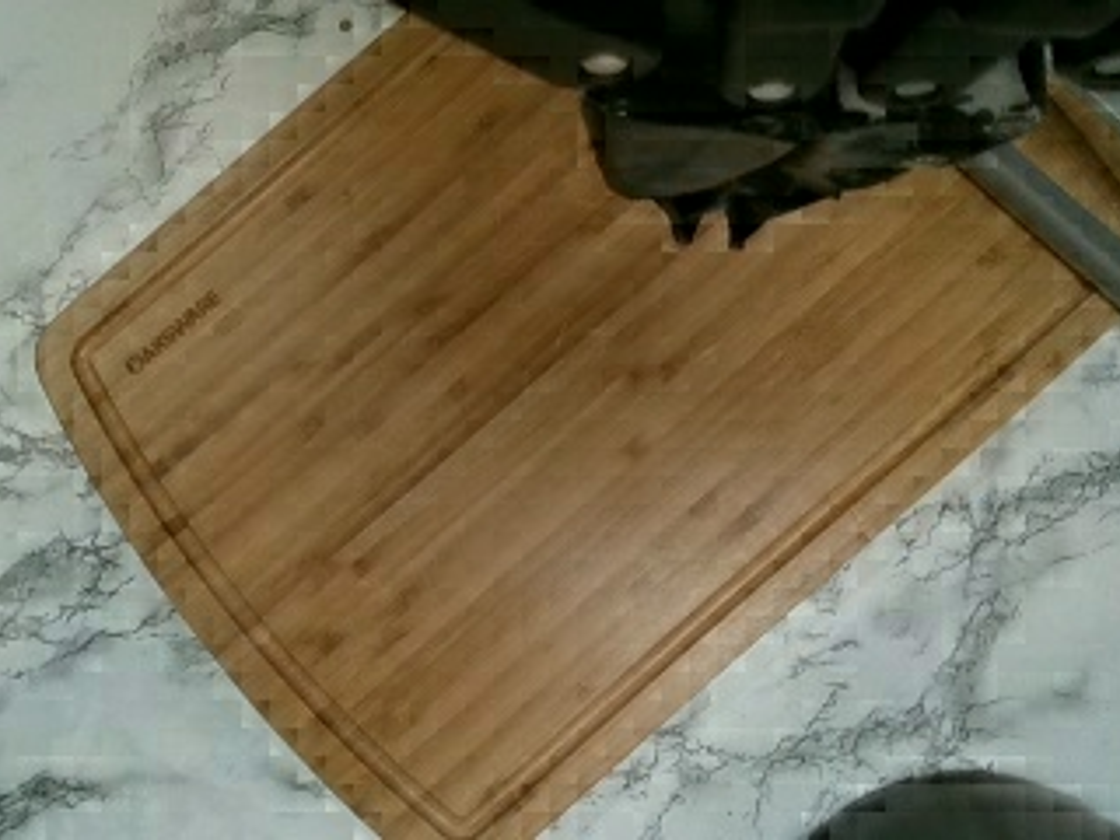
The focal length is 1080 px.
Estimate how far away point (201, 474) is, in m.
0.456
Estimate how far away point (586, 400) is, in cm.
44.3
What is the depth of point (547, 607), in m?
0.435
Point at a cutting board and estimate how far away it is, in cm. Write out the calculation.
Pixel: (554, 474)
Edges: (317, 93), (780, 618)
Size in the image = sqrt((780 - 317)^2 + (618 - 93)^2) = 700 px
Physical size: about 29.7 cm
Distance from the camera = focal length * physical size / size in the image = 1080 * 29.7 / 700 = 45.8 cm
